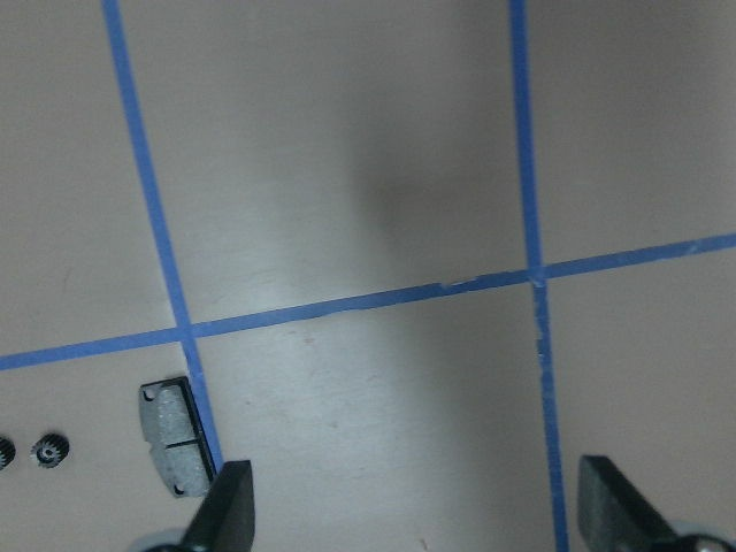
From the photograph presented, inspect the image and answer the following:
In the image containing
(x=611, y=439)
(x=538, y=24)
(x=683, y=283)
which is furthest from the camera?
(x=611, y=439)

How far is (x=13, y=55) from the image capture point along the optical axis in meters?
0.334

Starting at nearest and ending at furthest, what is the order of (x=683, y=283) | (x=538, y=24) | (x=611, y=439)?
(x=538, y=24), (x=683, y=283), (x=611, y=439)

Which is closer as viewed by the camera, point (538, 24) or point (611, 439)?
point (538, 24)

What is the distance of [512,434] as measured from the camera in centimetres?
39.1

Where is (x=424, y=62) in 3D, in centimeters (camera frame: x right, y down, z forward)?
(3.3, -13.4, 33.7)

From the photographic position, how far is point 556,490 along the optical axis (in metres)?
0.401

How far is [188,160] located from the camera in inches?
13.72

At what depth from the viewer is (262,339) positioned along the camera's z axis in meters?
0.375

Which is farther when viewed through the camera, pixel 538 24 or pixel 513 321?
pixel 513 321

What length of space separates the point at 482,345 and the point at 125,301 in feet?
0.822

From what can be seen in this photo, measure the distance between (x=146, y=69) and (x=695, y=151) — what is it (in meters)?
0.359

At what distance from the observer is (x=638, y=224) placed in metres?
0.360

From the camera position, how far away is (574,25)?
333 millimetres

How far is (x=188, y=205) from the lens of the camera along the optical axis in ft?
1.163

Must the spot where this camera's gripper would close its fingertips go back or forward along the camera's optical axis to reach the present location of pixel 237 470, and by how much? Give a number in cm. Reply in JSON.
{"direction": "back", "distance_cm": 2.4}

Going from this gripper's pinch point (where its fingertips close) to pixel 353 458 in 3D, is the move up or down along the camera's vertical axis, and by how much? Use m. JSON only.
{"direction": "down", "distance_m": 0.077}

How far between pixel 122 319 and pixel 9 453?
13.5 cm

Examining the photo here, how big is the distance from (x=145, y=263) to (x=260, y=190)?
0.095m

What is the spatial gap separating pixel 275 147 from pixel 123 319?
16.0cm

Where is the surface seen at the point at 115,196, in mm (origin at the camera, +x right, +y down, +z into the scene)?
(-171, -52, 353)

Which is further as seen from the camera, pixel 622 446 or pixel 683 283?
pixel 622 446

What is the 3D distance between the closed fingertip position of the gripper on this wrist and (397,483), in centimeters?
25.8

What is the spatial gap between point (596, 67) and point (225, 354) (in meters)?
0.313

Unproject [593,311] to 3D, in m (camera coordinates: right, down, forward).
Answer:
(0.154, 0.025, 0.372)

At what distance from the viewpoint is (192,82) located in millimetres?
338

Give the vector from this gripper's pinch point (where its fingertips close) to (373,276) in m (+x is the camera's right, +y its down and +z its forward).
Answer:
(-0.012, -0.057, 0.205)
